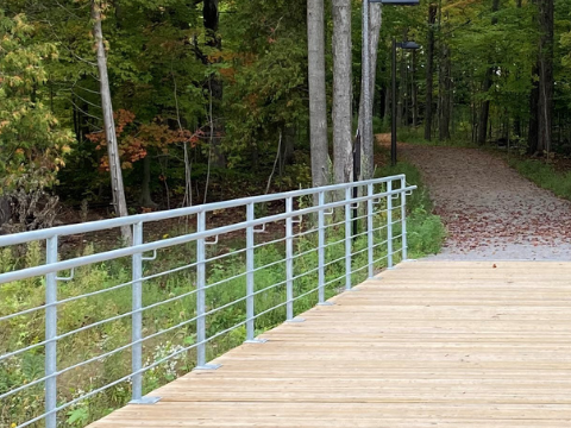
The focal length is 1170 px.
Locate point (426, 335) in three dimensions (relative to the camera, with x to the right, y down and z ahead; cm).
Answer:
(90, 79, 757)

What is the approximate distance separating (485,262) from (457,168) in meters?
23.0

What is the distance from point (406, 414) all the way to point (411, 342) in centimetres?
208

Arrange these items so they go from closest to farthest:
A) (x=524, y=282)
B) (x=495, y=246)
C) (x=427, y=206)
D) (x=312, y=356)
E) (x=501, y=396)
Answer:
1. (x=501, y=396)
2. (x=312, y=356)
3. (x=524, y=282)
4. (x=495, y=246)
5. (x=427, y=206)

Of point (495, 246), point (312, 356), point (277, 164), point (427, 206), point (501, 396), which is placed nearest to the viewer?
point (501, 396)

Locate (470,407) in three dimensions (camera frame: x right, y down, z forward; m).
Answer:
(0.83, 0.88, 5.32)

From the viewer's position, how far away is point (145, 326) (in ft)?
39.4

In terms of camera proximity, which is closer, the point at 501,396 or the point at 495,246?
the point at 501,396

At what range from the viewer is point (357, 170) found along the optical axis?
17.2 meters

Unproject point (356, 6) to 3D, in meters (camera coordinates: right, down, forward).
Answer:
(1.55, -4.55, 26.02)

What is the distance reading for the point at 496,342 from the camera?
23.6ft

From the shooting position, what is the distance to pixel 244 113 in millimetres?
25887

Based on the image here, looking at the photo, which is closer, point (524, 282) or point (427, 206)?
point (524, 282)

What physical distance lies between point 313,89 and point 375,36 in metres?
2.45

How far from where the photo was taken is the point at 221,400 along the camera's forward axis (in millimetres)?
5693

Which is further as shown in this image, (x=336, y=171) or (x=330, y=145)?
(x=330, y=145)

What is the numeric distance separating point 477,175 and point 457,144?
1616 centimetres

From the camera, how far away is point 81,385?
28.7ft

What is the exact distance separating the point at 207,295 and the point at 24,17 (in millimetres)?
7968

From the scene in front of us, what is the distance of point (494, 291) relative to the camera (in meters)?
9.83

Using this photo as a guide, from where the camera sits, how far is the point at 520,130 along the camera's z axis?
48201mm

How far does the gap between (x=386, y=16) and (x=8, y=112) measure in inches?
712

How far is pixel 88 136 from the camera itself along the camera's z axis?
76.7 ft
